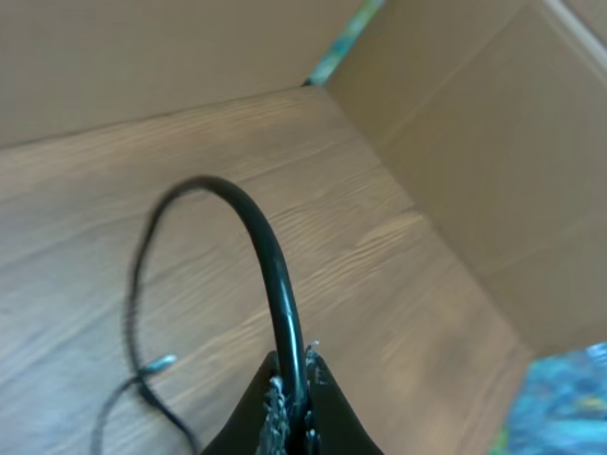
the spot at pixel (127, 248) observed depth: 57.3 cm
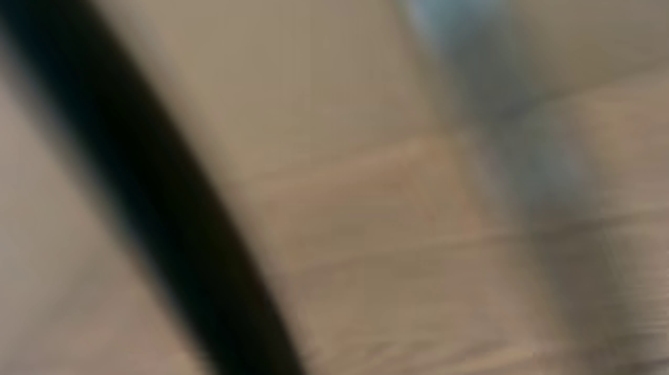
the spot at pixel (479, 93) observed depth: 60.2 cm
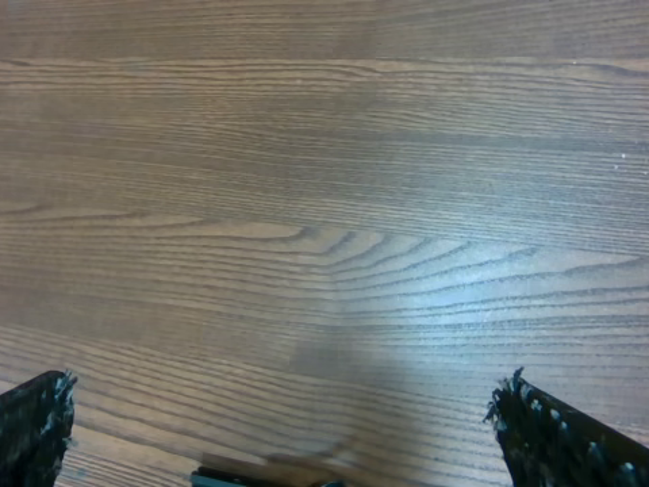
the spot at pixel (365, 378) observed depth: 34.6 cm
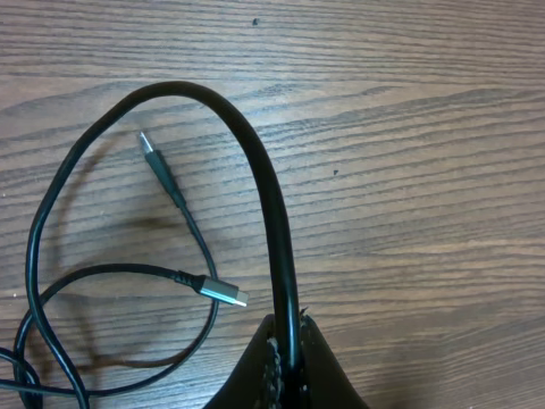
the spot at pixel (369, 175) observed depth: 26.4 cm
